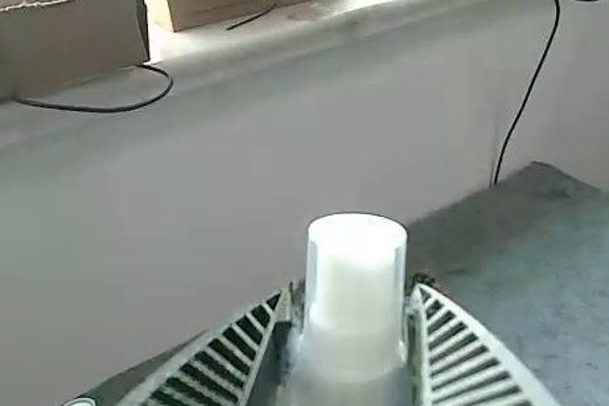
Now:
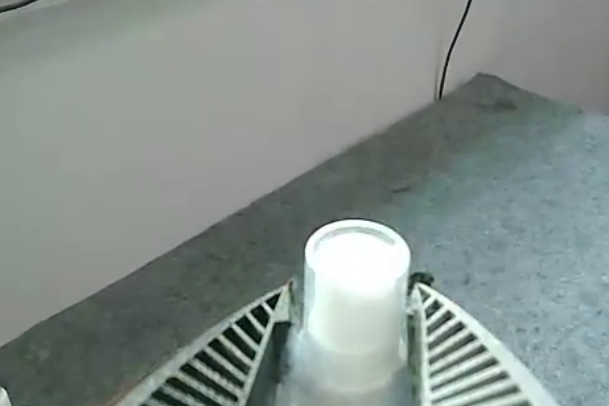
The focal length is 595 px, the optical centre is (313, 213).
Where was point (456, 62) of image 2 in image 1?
[512, 150]
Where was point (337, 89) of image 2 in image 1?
[398, 172]
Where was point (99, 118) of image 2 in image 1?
[187, 193]
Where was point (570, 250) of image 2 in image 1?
out of view
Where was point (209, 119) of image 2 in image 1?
[281, 197]
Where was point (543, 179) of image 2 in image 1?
[596, 270]
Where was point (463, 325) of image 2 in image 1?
on the gripper
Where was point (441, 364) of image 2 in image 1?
on the gripper
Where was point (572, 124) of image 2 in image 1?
out of view
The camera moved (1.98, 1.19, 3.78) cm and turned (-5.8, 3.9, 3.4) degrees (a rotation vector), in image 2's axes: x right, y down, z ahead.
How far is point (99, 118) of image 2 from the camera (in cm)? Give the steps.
In image 1: (187, 193)
Lens distortion: small
Corrected for the turn = (187, 193) rotated by (5.8, -3.9, -3.4) degrees = (140, 140)
Parallax in x = 140 - 99 = 41 px
Pixels from centre = 140 - 313 = -173 px
Depth = (focal length * move right - pixels from centre * move ahead) / parallax = (595 * 1.98 - (-173) * 3.78) / 41 = (1178.1 - (-653.94)) / 41 = 1832.04 / 41 = 44.7 cm
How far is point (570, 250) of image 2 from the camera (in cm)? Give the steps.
In image 1: out of view, so can't triangulate
Depth ~ 48.5 cm
